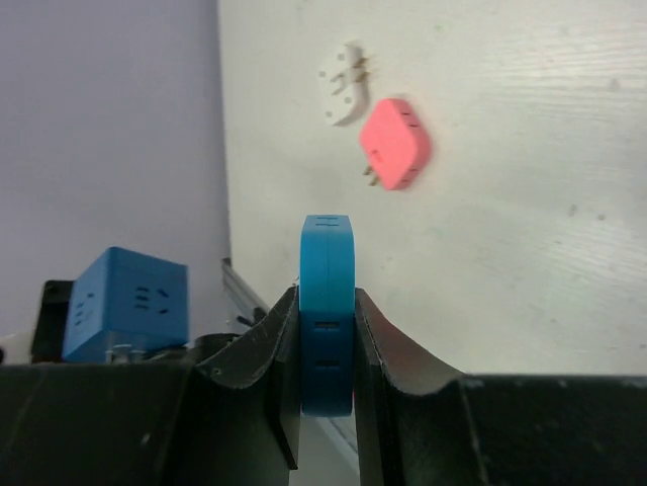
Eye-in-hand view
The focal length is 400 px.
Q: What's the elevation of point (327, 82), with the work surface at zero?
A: 16 mm
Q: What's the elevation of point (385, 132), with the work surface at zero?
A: 16 mm
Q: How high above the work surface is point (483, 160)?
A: 0 mm
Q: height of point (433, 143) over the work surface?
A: 0 mm
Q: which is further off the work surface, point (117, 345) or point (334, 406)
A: point (117, 345)
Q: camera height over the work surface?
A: 227 mm
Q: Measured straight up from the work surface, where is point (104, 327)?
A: 231 mm
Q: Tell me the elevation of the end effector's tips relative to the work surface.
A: 156 mm
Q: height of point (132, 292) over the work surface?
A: 213 mm
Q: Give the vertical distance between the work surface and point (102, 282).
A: 229 mm
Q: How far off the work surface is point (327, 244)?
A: 170 mm
